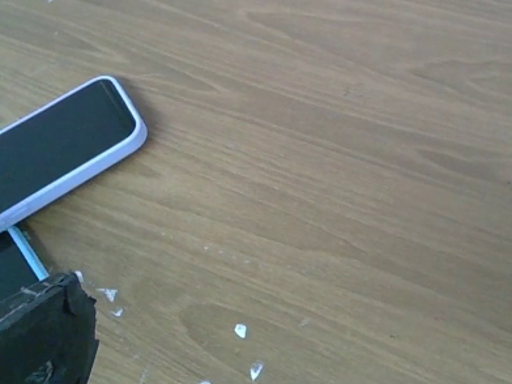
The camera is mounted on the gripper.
**Determine how far the end effector tips are from the phone located at (4, 179). (Unit: cm) Digits only.**
30

